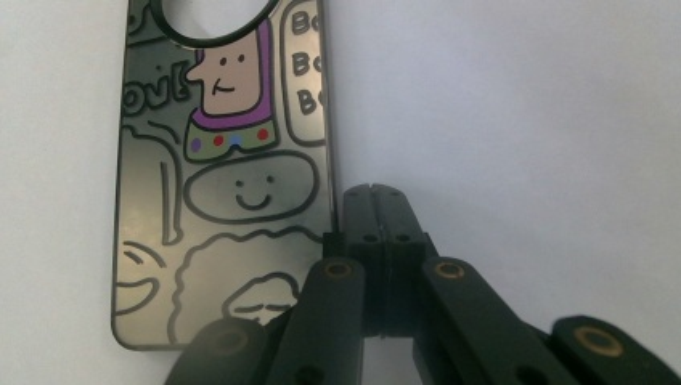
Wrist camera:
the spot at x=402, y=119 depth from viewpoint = 11.8 cm.
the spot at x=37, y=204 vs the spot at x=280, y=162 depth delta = 4.8 cm.
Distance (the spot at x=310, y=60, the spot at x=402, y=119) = 3.8 cm.
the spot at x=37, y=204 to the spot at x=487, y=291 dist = 17.9 cm.
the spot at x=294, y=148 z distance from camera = 10.0 cm.
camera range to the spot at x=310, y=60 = 12.2 cm.
